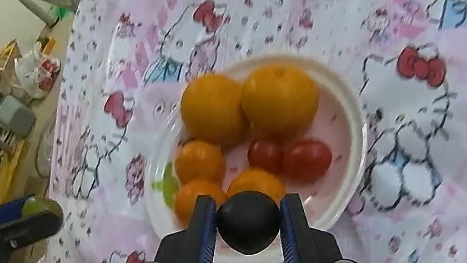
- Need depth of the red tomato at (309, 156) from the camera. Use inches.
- Approx. 9.7 in.
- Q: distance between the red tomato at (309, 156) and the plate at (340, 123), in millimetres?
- Approx. 40 mm.
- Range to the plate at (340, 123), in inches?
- Approx. 10.4 in.
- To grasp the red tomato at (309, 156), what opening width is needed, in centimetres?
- Approx. 3.7 cm.
